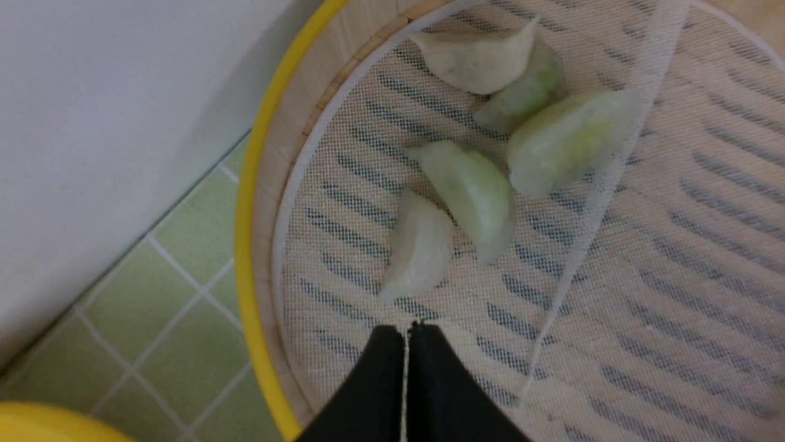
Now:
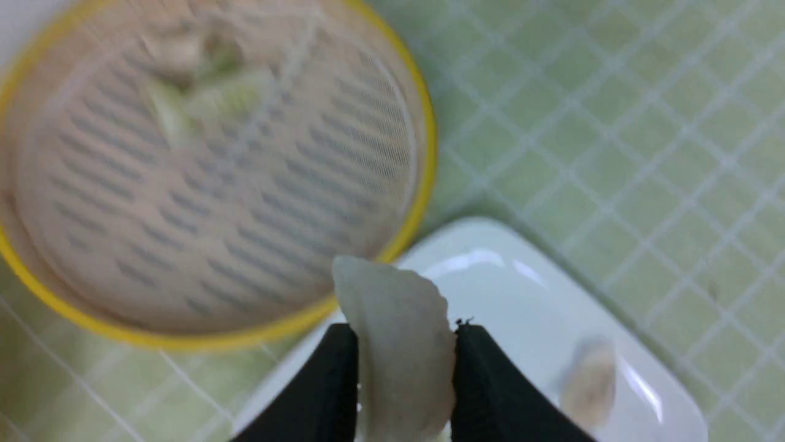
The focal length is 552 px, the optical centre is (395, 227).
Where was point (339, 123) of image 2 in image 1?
[731, 167]
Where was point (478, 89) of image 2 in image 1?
out of view
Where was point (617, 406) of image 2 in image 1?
out of view
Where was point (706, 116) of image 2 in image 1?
out of view
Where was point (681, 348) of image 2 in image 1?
out of view
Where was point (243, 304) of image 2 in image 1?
out of view
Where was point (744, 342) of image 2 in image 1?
out of view
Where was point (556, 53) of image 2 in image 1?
out of view
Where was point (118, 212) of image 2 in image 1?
hidden
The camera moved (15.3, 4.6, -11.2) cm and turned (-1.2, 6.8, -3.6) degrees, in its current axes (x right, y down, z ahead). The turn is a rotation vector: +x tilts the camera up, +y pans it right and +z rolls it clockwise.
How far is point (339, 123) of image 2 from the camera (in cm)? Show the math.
In image 1: (731, 167)
Lens distortion: small
With the camera's turn undone = (731, 167) rotated by (1.2, -6.8, 3.6) degrees = (651, 177)
Parallax in x = 651 - 339 = 312 px
Pixels from centre = 651 - 395 = 256 px
Depth = (focal length × move right - pixels from centre × move ahead) / parallax = (552 × 15.3 - 256 × (-11.2)) / 312 = (8445.6 - (-2867.2)) / 312 = 11312.8 / 312 = 36.3 cm
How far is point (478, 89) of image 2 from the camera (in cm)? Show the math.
In image 1: out of view, so can't triangulate
Depth by eye ≈ 40.3 cm
